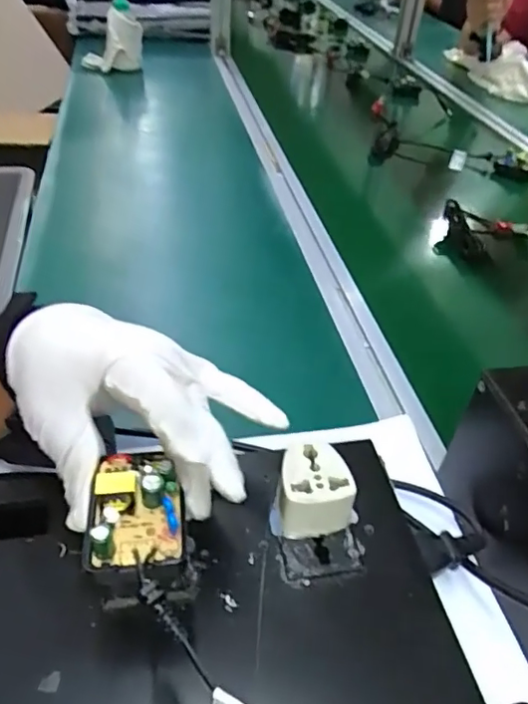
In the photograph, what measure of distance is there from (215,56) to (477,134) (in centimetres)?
64.6

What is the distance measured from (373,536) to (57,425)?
0.564ft

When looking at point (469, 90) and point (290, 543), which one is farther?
point (469, 90)

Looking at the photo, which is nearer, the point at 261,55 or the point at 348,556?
the point at 348,556

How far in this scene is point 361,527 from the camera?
0.998ft

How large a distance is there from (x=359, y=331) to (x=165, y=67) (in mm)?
983

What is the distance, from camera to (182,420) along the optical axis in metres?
0.230

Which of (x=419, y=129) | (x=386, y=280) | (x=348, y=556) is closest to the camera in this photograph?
(x=348, y=556)

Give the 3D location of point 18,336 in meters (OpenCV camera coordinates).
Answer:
(-0.126, -0.008, 0.290)

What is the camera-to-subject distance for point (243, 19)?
207.3cm

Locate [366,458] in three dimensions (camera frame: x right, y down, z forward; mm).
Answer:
(62, 65, 345)

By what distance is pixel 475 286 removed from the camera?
1.488 metres

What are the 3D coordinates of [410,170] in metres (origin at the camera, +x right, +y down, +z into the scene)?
(0.259, -0.319, 0.990)

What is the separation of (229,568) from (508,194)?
0.800 metres

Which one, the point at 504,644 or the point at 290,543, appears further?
the point at 504,644

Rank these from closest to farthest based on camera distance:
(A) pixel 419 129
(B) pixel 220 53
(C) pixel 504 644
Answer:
(C) pixel 504 644
(A) pixel 419 129
(B) pixel 220 53

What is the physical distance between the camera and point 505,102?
1124 mm

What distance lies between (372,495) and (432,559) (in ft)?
0.153

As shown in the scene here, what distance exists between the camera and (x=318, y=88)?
148.9cm

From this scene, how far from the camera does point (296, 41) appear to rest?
5.160 feet

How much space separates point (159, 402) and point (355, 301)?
382mm

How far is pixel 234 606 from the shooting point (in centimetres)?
27.0

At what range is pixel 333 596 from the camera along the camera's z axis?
10.95 inches
